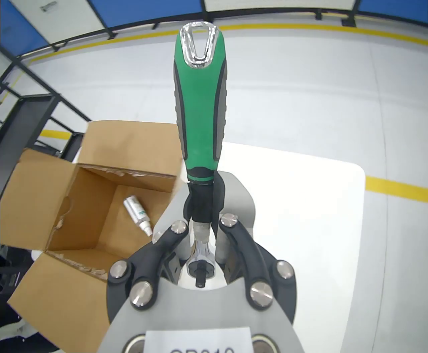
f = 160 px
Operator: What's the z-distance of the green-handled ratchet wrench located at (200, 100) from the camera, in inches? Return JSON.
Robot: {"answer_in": 3.2}
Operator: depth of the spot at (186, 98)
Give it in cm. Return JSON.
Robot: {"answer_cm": 8.2}
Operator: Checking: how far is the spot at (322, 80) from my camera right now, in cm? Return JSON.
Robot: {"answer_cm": 128.1}
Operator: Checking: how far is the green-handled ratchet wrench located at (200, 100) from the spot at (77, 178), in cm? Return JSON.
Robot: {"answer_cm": 46.9}
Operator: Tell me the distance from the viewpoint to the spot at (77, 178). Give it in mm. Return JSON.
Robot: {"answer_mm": 408}
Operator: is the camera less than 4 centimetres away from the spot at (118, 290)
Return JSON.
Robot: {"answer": false}
